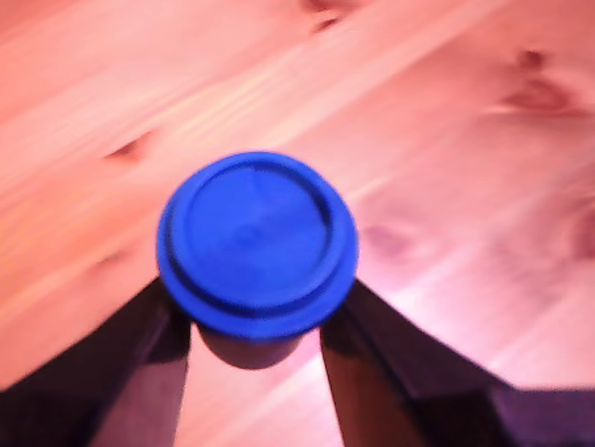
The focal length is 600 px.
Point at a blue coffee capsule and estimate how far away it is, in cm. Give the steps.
Location: (257, 243)
Opposite edges: (189, 316), (326, 180)
Size in pixels = √((326 − 189)² + (316 − 180)²) = 193 px
Real size ≈ 3.1 cm
Depth = focal length × real size ÷ size in pixels = 600 × 3.1 ÷ 193 = 9.6 cm
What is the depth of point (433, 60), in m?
0.33
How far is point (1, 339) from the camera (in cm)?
26.5
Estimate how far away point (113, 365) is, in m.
0.09
